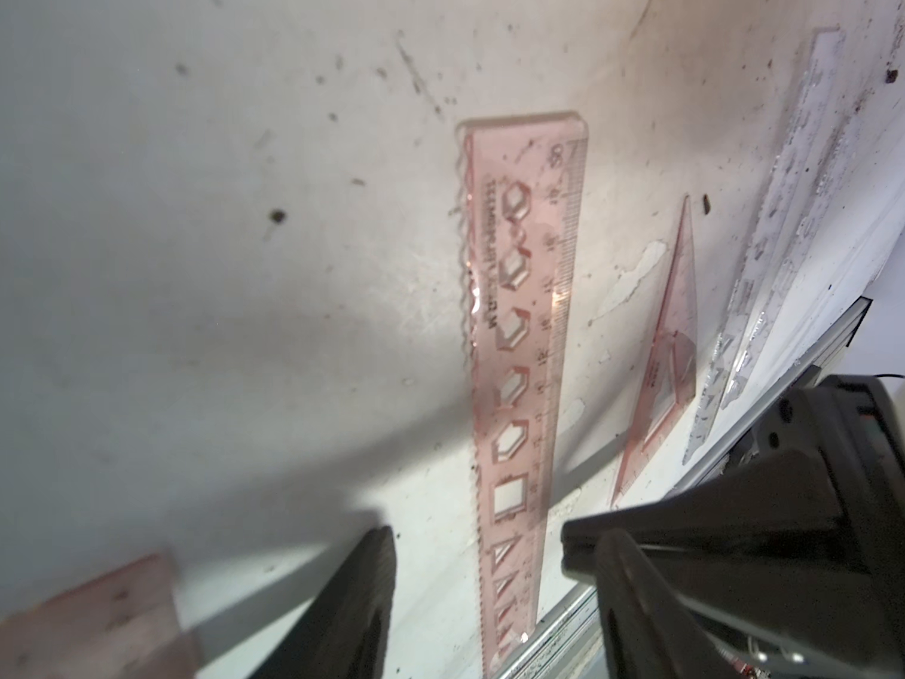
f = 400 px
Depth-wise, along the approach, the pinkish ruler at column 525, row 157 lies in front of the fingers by 2 cm.
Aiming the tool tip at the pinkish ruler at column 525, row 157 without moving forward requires 0 cm right and 8 cm up.
